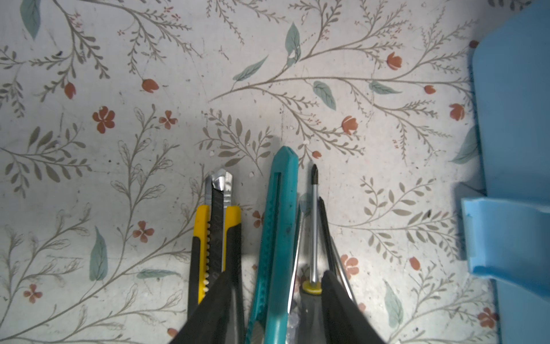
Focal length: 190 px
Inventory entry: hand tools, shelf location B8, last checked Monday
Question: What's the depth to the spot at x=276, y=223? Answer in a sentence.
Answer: The distance between the lens and the spot at x=276, y=223 is 12.6 cm.

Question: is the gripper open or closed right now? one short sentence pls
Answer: The gripper looks open.

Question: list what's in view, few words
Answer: yellow-black knives, long teal tool, thin pointed tools, blue plastic object

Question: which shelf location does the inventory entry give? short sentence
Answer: The shelf location is B8.

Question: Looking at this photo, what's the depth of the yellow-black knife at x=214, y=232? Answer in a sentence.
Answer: In this image, the depth of the yellow-black knife at x=214, y=232 is roughly 12.8 cm.

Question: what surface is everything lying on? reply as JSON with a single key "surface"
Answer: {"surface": "white floral-patterned covering"}

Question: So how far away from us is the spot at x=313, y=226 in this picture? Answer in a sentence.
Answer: The distance from the camera to the spot at x=313, y=226 is 13.0 cm.

